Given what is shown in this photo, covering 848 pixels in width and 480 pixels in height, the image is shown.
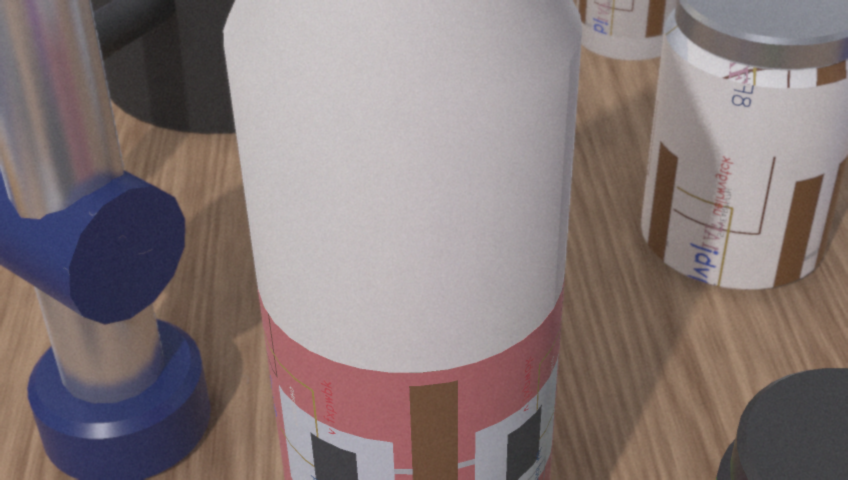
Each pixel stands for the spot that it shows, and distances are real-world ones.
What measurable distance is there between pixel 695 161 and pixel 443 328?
262mm

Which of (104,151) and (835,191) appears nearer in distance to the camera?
(104,151)

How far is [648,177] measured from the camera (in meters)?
0.572

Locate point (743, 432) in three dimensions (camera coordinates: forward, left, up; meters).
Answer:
(0.292, -0.079, -0.047)

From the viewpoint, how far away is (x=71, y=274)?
40.3 cm

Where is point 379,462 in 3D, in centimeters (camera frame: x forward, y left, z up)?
(33.0, 1.2, -6.2)

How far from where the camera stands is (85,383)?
0.460m

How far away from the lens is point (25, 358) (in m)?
0.537

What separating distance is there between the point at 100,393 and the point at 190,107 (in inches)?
9.64

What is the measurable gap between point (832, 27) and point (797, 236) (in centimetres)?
10.1

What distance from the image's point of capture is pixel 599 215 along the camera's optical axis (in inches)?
24.07

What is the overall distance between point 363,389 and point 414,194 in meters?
0.066

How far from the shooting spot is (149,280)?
1.429 feet

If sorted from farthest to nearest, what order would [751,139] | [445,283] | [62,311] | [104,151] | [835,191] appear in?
1. [835,191]
2. [751,139]
3. [62,311]
4. [104,151]
5. [445,283]

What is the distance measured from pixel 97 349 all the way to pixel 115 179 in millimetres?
72

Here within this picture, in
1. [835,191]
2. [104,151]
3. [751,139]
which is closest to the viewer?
[104,151]

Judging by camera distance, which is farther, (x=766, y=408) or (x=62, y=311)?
(x=62, y=311)

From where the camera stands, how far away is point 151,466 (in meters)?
0.473

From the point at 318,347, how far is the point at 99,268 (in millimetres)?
134

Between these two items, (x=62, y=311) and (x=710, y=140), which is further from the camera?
(x=710, y=140)

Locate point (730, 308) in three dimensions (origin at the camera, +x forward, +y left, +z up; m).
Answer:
(0.554, -0.143, -0.032)

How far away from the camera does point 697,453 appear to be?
0.486 m

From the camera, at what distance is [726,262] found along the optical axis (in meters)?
0.548
